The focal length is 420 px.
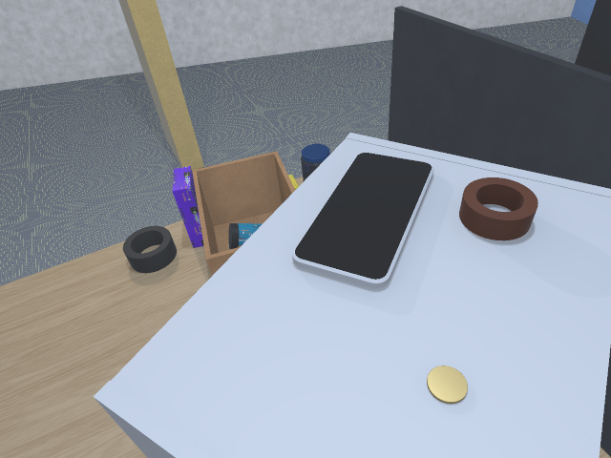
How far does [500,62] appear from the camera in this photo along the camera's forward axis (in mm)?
820

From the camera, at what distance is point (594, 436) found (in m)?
0.197

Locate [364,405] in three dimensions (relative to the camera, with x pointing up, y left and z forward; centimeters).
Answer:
(-9.1, -3.0, 21.7)

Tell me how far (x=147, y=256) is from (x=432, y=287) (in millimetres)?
797

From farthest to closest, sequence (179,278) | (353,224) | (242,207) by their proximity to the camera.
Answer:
1. (242,207)
2. (179,278)
3. (353,224)

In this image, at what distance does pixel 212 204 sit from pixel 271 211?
0.154 meters

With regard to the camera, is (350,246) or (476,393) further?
(350,246)

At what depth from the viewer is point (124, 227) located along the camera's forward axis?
2.075 meters

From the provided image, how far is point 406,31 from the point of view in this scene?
3.392ft

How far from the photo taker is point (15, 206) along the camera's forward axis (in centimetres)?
228.9

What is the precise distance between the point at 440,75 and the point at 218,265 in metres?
0.673

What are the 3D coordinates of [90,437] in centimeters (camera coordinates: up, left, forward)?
(-34.5, 35.6, 69.5)

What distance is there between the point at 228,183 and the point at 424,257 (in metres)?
0.766

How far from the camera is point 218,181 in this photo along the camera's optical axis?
98.7 centimetres

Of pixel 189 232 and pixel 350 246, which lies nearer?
pixel 350 246

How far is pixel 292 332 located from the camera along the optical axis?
0.832 ft

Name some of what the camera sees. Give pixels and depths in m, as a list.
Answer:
- phone (366, 219): 0.311 m
- box (187, 203): 0.928 m

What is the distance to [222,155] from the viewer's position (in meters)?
2.504
